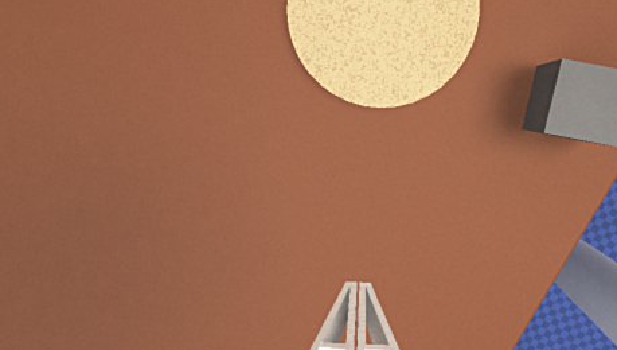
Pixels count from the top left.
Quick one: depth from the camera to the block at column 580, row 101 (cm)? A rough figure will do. 19 centimeters
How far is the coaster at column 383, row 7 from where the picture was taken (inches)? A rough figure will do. 9 inches
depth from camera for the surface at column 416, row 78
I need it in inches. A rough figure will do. 9 inches
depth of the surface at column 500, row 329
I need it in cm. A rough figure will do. 25 centimeters
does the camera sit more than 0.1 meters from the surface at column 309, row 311 yes
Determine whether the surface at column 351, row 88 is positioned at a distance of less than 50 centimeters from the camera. yes
